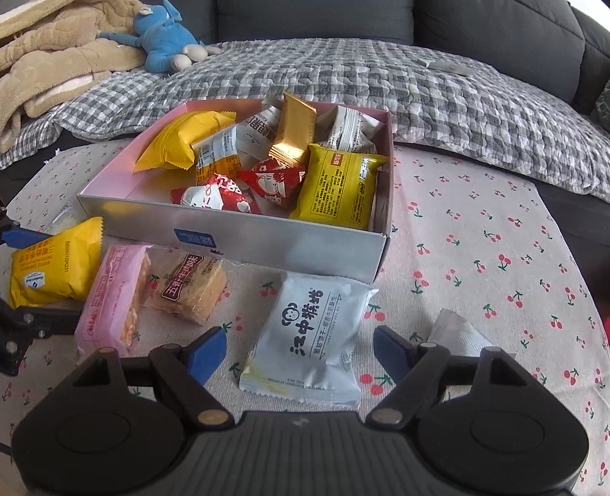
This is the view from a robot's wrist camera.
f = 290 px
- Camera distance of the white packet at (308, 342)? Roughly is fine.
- It's about 14 centimetres away.
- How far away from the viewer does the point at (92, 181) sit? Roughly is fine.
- It's about 21 centimetres away.
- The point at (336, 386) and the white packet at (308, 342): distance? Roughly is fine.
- Roughly 3 centimetres in a straight line.
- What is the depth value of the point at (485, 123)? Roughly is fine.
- Around 29 centimetres.
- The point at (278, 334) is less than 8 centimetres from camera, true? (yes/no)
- No.
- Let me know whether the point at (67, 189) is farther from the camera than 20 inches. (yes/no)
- No.
